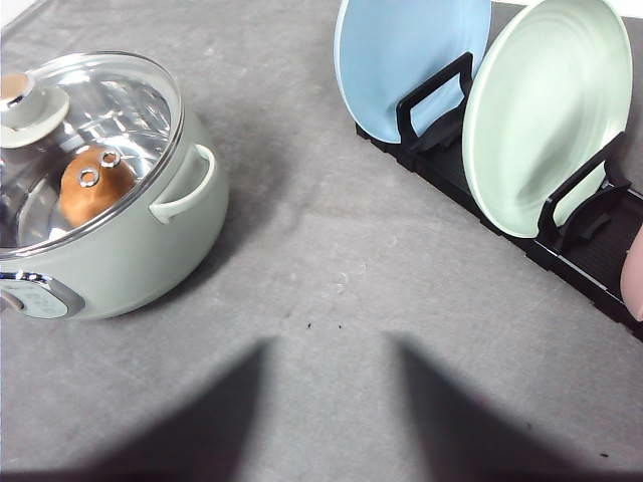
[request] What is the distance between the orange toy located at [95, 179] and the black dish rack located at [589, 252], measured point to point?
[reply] approx. 45.6 cm
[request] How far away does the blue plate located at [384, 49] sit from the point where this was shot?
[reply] approx. 45.7 cm
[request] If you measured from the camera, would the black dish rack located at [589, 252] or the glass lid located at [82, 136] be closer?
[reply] the black dish rack
